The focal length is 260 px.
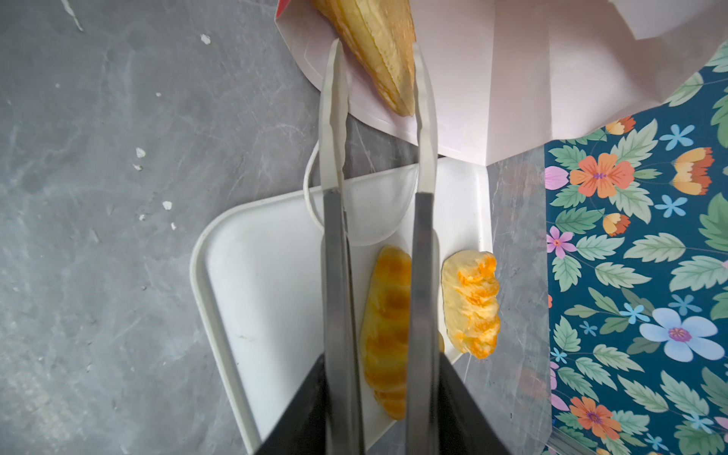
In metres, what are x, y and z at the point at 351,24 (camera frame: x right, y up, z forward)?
(-0.017, 0.105, 0.146)

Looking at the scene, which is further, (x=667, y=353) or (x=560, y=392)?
(x=560, y=392)

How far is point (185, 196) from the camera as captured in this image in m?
0.146

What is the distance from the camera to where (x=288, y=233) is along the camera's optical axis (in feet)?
0.593

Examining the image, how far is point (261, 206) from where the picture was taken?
0.164 metres

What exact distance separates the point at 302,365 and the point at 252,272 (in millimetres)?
80

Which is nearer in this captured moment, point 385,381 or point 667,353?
point 385,381

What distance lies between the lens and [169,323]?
145 mm

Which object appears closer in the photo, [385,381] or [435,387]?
[435,387]

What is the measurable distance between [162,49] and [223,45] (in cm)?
3.0

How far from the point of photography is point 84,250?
123 millimetres

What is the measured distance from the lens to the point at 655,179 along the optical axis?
388 millimetres

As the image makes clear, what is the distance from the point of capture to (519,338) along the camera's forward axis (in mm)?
445

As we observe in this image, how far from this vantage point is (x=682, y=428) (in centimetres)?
44.8

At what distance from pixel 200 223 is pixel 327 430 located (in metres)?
0.130

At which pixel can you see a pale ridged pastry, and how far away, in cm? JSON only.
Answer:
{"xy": [378, 51], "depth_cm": 15.6}

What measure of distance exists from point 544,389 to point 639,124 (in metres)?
0.499

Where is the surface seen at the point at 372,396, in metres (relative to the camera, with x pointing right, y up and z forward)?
(-0.008, -0.154, 0.239)
